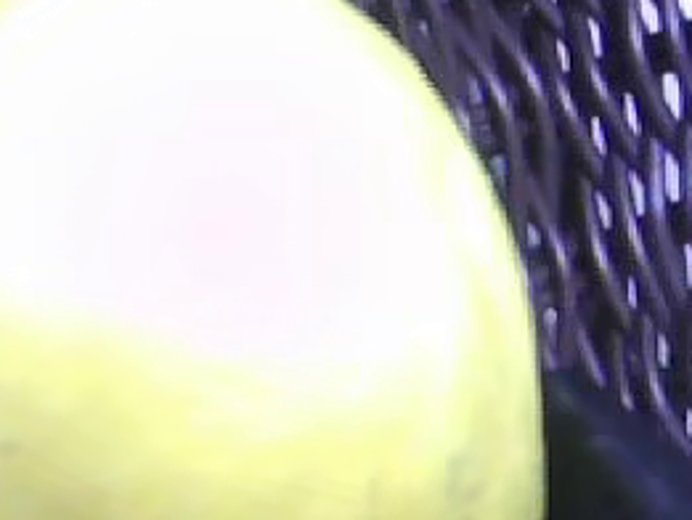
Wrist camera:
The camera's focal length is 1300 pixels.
(1) How far away from the viewer does pixel (332, 192) sit?
Solution: 9.3 centimetres.
(2) How far away from the viewer does pixel (576, 516) sit?
Solution: 11.1 centimetres.
(3) How far away from the viewer does pixel (475, 17) sit?
Solution: 16.8 centimetres.
(4) How far away from the viewer does pixel (163, 462) sit?
Solution: 8.7 centimetres.
